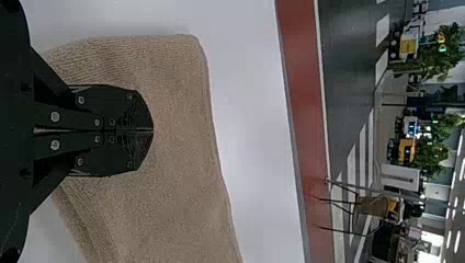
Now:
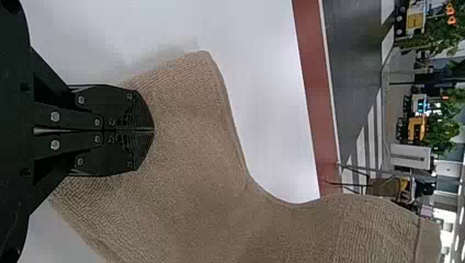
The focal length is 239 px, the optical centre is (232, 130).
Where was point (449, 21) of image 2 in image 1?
[440, 48]
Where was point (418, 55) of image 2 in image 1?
[410, 79]
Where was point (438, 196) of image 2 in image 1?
[426, 219]
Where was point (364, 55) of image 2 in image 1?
[358, 75]
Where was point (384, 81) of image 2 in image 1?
[377, 102]
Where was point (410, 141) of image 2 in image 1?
[401, 163]
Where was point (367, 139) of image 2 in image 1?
[358, 157]
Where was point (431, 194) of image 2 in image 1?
[419, 216]
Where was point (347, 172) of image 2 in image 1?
[336, 189]
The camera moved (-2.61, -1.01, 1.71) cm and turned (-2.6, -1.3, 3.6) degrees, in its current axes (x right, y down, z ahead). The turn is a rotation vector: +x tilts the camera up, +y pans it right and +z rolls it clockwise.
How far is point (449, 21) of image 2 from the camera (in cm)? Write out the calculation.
In image 1: (440, 48)
Lens distortion: small
Without the rotation = (440, 48) rotated by (2.6, 1.3, -3.6) degrees = (448, 20)
Parallax in x = 448 - 449 = -1 px, too small to triangulate
Estimated depth ~ 690.7 cm
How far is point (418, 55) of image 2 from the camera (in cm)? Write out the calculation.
In image 1: (410, 79)
Lens distortion: small
Without the rotation = (410, 79) rotated by (2.6, 1.3, -3.6) degrees = (417, 55)
Parallax in x = 417 - 418 = -1 px, too small to triangulate
Estimated depth ~ 745.4 cm
